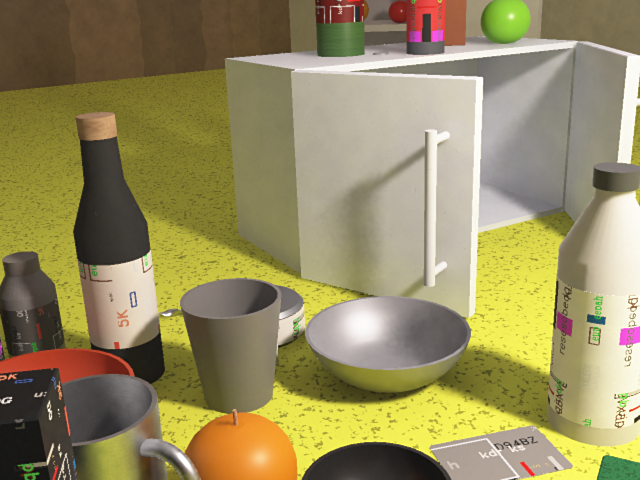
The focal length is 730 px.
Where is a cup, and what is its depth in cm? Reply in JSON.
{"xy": [235, 341], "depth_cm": 55.6}
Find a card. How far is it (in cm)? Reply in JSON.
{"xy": [501, 456], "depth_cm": 52.0}
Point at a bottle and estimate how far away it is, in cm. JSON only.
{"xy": [29, 306], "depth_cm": 64.7}
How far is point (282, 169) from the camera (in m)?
0.854
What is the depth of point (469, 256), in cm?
71.0
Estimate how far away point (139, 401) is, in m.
0.465
